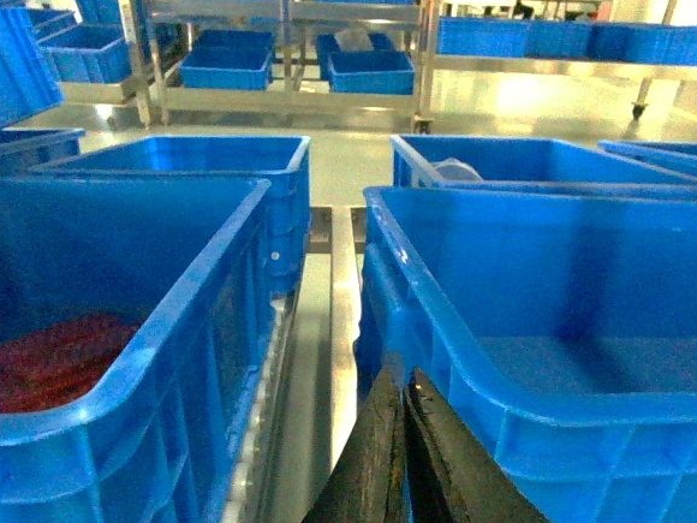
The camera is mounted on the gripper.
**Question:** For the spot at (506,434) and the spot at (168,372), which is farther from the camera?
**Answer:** the spot at (168,372)

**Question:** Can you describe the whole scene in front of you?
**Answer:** Several open blue plastic bins sit in rows on a metal rack or table, with more blue bins on shelving behind them. The front left bin has something reddish inside, while the visible part of the front right bin looks empty. A dark, pointed tool reaches in from the bottom of the view.

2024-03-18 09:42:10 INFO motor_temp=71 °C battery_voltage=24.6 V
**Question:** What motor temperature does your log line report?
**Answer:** The log line reports a motor temperature of 71 °C.

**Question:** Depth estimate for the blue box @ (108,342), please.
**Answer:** 18 inches

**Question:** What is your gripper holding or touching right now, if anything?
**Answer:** Nothing that can be seen.

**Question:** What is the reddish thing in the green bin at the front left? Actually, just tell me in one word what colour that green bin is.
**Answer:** Blue

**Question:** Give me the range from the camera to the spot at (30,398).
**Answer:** 15 inches

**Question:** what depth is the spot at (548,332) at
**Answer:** 21 inches

